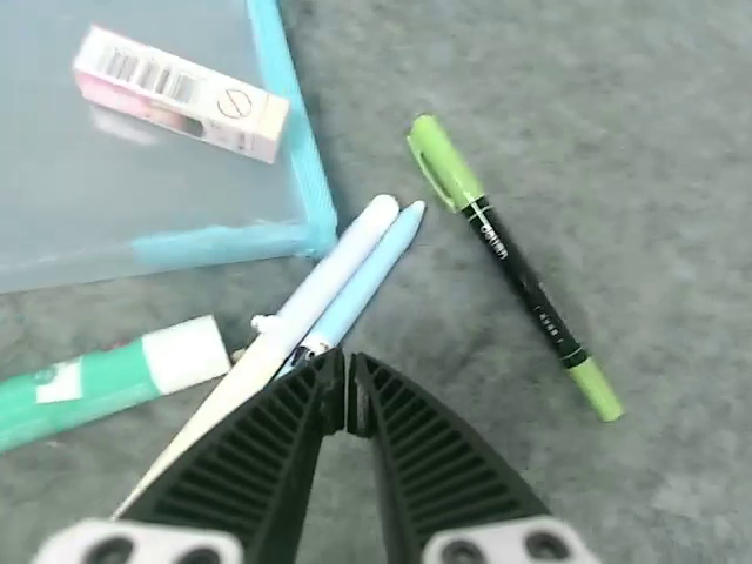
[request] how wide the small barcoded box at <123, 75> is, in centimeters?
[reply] 2.5 cm
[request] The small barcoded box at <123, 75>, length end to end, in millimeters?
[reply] 68 mm
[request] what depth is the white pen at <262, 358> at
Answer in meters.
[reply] 0.173 m
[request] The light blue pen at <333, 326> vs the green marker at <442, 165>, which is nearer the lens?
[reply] The light blue pen
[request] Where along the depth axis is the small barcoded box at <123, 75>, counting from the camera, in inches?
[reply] 6.8 in
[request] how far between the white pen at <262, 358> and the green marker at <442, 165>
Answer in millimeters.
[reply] 104 mm
